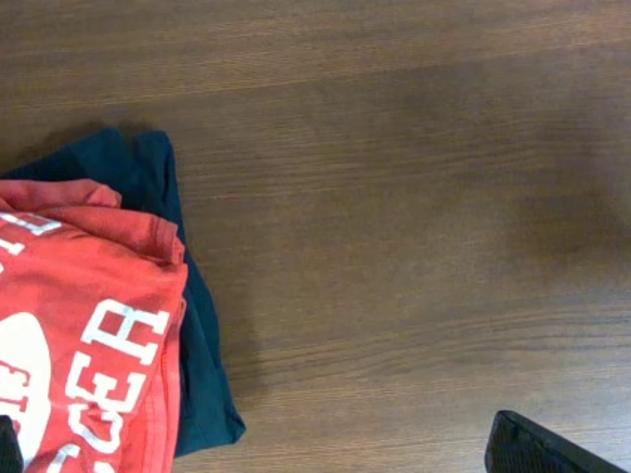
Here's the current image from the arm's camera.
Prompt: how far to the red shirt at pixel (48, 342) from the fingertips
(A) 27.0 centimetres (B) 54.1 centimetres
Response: A

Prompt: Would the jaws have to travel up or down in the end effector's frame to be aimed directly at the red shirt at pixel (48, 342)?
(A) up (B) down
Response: B

